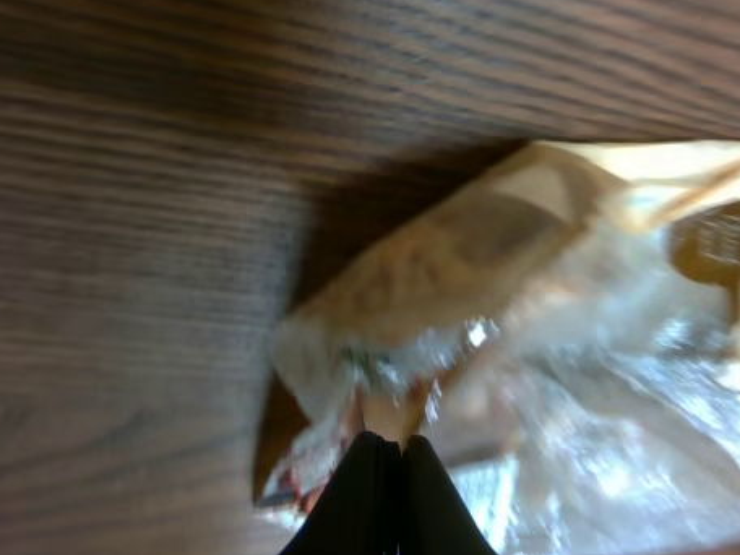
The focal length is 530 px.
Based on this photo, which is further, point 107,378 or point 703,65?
point 107,378

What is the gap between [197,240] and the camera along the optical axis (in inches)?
4.75

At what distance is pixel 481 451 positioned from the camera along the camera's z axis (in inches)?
4.66

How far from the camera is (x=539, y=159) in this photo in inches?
4.30

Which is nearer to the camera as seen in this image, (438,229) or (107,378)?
(438,229)

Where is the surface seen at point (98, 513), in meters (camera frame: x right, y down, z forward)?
(-0.082, 0.072, 0.162)

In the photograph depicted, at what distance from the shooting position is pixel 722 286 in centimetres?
12.1

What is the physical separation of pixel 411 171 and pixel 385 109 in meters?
0.01

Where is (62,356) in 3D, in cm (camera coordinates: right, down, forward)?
(-7.6, 1.9, 13.2)

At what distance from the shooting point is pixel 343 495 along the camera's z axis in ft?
0.23

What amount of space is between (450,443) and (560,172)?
0.06m

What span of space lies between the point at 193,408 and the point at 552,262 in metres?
0.10

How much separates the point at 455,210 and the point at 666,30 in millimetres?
59

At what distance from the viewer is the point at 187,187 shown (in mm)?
114

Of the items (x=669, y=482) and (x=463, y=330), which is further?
(x=669, y=482)

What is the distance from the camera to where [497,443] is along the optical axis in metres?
0.12

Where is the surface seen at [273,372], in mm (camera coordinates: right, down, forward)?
(-26, 25, 142)

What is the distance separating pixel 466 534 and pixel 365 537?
0.46 inches

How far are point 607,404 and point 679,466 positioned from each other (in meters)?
0.03

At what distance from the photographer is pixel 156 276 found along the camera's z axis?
0.12m

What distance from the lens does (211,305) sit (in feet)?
0.43
